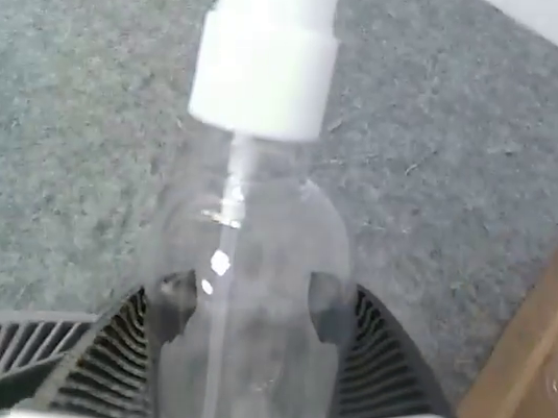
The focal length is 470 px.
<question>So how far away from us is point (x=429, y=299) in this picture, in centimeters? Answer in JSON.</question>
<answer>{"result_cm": 35.6}</answer>
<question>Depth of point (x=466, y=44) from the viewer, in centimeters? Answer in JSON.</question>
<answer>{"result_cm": 44.8}</answer>
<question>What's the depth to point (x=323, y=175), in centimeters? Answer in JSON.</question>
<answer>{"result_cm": 39.0}</answer>
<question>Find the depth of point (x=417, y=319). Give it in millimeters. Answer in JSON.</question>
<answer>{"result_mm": 349}</answer>
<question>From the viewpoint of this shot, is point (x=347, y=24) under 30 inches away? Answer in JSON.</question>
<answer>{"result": true}</answer>
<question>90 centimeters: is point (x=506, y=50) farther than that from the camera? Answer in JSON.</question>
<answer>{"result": false}</answer>
